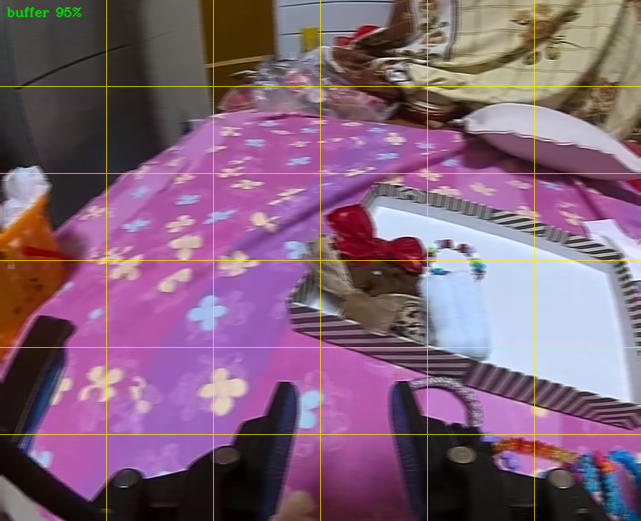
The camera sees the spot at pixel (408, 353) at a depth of 9 in.
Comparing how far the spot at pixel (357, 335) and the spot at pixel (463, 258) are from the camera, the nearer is the spot at pixel (357, 335).
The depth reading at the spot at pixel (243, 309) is 12 in.
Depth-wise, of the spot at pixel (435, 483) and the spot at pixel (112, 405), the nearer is the spot at pixel (435, 483).
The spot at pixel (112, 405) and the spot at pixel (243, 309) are 6 in apart.
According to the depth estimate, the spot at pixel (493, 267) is 13 in from the camera.
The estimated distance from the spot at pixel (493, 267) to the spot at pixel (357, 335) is 7 in.
